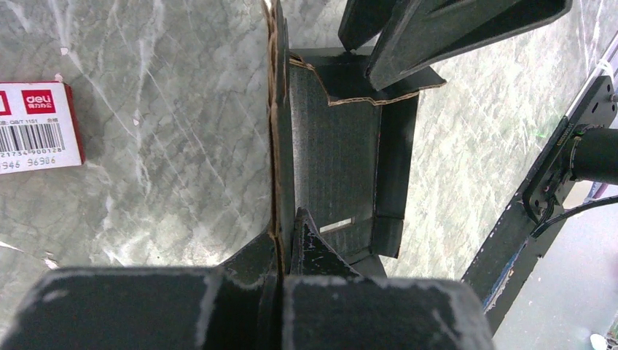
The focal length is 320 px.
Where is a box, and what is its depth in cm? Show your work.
Location: (39, 136)
Opposite edges: (40, 82), (42, 168)
Apparent size = √((42 − 40)² + (168 − 82)²) = 86 px
Physical size ≈ 3.8 cm
Distance from the camera = focal length × physical size / apparent size = 320 × 3.8 / 86 = 14.1 cm
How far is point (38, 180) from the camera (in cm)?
15.2
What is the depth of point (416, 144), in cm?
26.6
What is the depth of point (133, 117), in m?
0.166
